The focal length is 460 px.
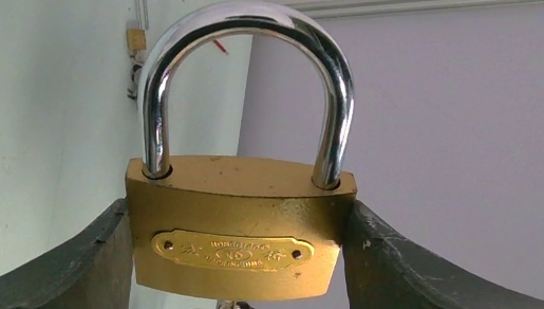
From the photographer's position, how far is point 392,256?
98 millimetres

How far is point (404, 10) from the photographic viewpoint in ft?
3.008

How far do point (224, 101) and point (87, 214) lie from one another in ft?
1.268

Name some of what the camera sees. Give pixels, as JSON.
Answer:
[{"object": "key", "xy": [233, 307]}]

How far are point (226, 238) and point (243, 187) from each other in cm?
1.6

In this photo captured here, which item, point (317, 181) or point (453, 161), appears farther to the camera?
point (453, 161)

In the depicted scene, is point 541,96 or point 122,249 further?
point 541,96

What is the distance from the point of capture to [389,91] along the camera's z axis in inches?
35.24

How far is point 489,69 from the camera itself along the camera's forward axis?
2.779 ft

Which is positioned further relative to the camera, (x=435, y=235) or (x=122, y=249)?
(x=435, y=235)

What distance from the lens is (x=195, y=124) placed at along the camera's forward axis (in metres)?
0.743

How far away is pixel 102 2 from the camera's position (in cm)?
52.7

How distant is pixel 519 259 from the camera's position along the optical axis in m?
0.757

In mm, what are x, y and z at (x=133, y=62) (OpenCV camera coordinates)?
(-181, -119, 585)

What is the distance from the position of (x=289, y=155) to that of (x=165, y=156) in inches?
31.55

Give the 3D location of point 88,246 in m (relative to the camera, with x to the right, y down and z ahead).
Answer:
(-0.042, 0.021, 0.102)

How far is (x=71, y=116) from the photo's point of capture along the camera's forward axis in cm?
48.8

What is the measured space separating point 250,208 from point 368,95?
0.813 m
